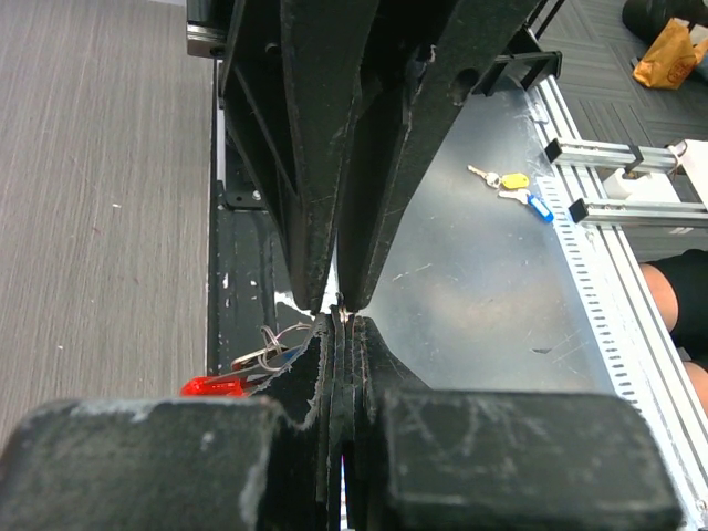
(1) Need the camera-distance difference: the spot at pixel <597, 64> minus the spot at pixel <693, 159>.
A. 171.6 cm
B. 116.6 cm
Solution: A. 171.6 cm
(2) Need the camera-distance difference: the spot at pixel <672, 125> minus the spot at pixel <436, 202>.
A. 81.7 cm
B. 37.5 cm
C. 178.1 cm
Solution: C. 178.1 cm
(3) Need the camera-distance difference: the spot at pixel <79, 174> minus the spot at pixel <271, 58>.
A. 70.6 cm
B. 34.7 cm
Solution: B. 34.7 cm
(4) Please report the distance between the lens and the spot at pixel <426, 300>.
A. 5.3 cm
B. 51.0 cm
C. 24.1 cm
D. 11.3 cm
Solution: B. 51.0 cm
